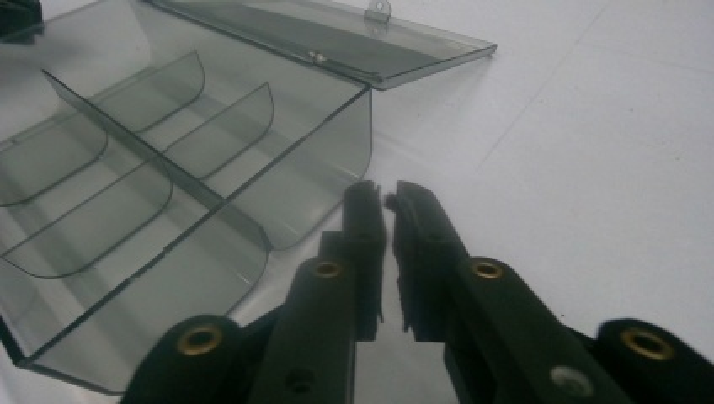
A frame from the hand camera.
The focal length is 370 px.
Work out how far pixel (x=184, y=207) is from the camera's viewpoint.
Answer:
15.9 cm or so.
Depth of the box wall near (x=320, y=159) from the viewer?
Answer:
12.6 cm.
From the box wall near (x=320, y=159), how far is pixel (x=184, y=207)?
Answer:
About 7.3 cm, straight-line.
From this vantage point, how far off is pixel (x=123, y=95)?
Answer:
I'd estimate 20.7 cm.
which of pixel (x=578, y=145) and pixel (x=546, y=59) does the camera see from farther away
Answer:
That's pixel (x=546, y=59).
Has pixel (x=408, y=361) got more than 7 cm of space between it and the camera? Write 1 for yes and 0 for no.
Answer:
1
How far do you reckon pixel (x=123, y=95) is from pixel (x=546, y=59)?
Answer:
I'd say 24.6 cm.
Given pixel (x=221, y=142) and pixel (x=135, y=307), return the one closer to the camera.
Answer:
Pixel (x=135, y=307), by the look of it.
